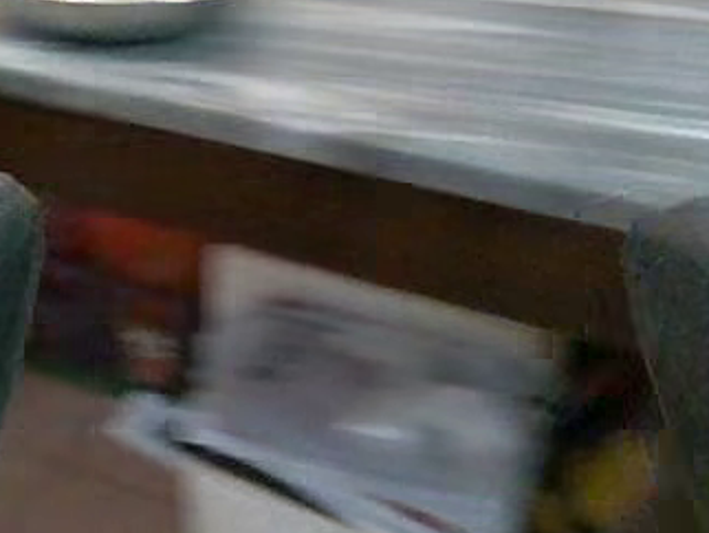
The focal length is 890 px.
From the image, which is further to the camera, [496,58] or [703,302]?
[496,58]

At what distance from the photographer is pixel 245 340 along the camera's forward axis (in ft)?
3.102

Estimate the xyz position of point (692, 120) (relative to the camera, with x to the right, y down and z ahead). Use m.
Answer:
(0.147, -0.066, 0.410)

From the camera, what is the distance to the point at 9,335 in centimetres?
9.0

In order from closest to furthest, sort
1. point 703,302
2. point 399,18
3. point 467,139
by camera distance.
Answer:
point 703,302 → point 467,139 → point 399,18

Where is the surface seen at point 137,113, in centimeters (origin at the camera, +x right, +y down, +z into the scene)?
(-9.7, -6.8, 38.6)

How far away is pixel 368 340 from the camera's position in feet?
3.159

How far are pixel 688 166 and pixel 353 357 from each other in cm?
59.9

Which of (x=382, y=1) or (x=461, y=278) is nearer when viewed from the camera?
(x=461, y=278)

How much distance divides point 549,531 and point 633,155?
2.364 ft

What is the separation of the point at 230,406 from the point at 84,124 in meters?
0.508

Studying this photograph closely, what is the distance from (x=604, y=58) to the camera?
0.464 metres

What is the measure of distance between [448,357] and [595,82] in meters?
0.544

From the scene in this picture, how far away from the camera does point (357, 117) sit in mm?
380

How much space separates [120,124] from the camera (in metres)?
0.395

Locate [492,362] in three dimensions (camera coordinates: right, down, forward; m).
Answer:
(0.137, 0.095, 0.953)

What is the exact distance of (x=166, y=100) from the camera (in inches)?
14.92

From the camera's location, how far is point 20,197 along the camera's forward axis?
93mm

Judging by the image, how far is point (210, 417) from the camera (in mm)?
858

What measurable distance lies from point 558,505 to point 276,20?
0.695 m

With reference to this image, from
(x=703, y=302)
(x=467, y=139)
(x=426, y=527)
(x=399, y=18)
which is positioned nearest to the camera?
(x=703, y=302)

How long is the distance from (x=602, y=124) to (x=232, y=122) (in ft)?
0.523

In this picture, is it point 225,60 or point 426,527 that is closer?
point 225,60
